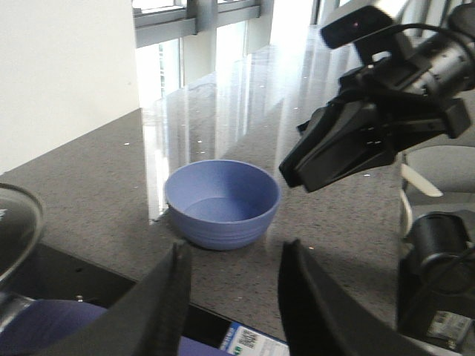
### Along the gripper's pointing direction, would the light blue bowl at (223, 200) lie beyond a 20 cm advance? Format: JSON
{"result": true}

### Suppose you drive the end effector forward by 30 cm. Would you still come up short of the lid? Format: JSON
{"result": false}

### Estimate the left/right move needed to align the gripper with the light blue bowl. In cm, please. Format: JSON Positive means right.
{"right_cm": -1.5}

### The lid — left of the gripper or not? Format: JSON
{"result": true}

